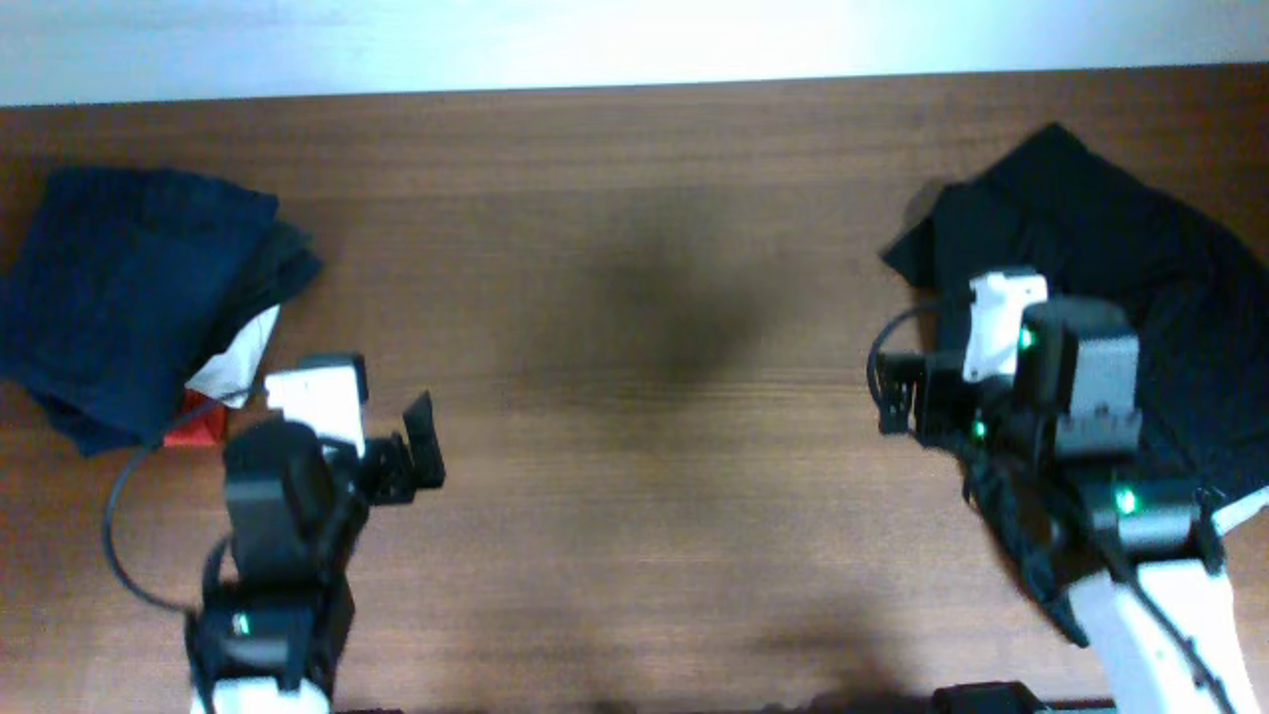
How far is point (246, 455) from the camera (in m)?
0.559
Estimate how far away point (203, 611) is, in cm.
56.2
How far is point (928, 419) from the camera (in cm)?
65.2
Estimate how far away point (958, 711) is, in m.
0.689
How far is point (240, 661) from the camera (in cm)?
52.4
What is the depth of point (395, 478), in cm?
69.2
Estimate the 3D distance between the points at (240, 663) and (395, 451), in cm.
19.4
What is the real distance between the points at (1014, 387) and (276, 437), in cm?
46.5
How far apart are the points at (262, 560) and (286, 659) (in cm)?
7.2
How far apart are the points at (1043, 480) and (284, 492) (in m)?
0.445
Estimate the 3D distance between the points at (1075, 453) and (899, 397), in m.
0.152
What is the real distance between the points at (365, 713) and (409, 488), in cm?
18.1
